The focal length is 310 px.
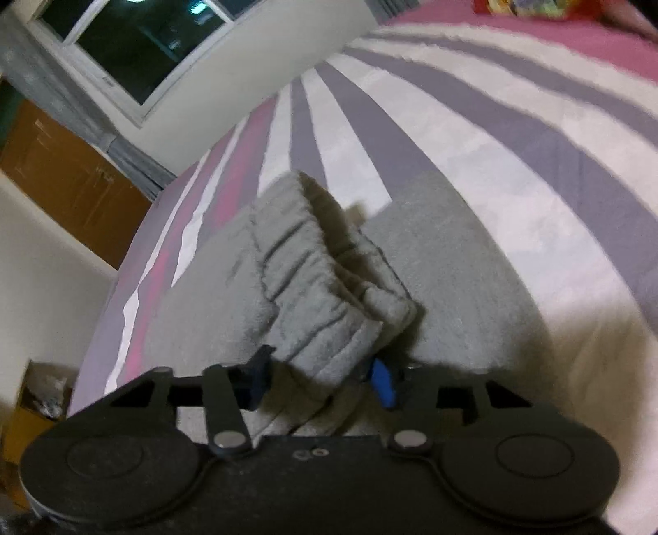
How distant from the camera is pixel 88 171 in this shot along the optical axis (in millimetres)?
1679

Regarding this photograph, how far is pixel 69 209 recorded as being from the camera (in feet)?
6.03

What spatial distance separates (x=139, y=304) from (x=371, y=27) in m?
1.87

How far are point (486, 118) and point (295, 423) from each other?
11.53 inches

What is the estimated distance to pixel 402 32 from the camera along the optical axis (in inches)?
23.17

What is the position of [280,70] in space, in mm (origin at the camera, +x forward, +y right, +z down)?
(1499, -251, -1261)

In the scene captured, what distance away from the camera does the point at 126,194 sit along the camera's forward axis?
1896 millimetres

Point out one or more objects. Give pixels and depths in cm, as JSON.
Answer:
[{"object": "ribbed waistband", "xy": [325, 288], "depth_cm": 12.9}]

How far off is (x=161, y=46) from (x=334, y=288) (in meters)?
2.18

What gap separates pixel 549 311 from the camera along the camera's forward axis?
0.415 ft

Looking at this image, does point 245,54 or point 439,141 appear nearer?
point 439,141

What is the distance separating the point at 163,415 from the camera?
63 millimetres

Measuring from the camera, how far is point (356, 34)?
1371 mm

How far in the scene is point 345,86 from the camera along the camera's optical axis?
1.718ft

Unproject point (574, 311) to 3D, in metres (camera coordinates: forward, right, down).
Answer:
(0.117, 0.128, 0.015)

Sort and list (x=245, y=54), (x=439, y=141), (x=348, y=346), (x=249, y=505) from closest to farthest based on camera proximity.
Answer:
(x=249, y=505)
(x=348, y=346)
(x=439, y=141)
(x=245, y=54)

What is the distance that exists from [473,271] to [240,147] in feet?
2.42

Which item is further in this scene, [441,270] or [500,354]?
[441,270]
